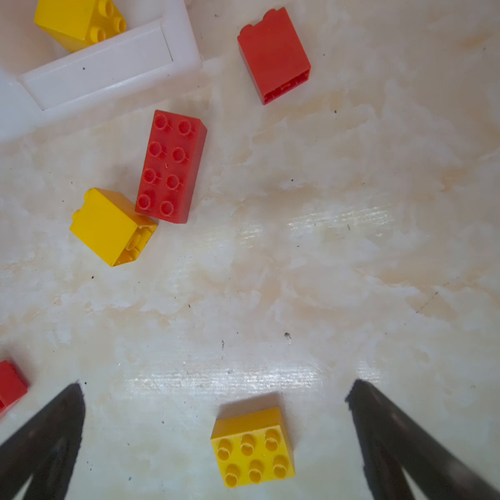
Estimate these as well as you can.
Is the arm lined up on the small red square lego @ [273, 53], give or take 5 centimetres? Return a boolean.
false
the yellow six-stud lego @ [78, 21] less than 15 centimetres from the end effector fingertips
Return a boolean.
false
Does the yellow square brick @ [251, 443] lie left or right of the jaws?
Looks like right.
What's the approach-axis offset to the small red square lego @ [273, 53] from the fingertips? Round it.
14 centimetres in the pointing direction.
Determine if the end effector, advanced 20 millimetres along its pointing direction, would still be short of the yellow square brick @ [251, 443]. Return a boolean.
true
